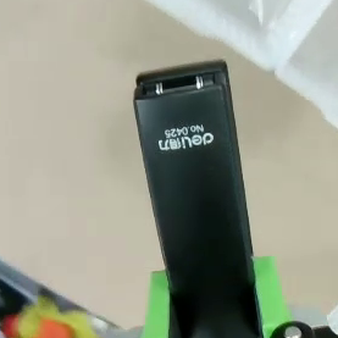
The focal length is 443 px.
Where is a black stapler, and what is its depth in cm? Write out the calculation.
Position in the image: (194, 209)
Edges: (158, 236), (248, 222)
Apparent span = √((248 - 158)² + (236 - 222)²) = 91 px
Actual span ≈ 2.7 cm
Depth = focal length × actual span / apparent span = 443 × 2.7 / 91 = 13.1 cm
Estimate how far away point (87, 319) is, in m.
1.63
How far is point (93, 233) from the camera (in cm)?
56.2
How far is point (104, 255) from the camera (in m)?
0.57
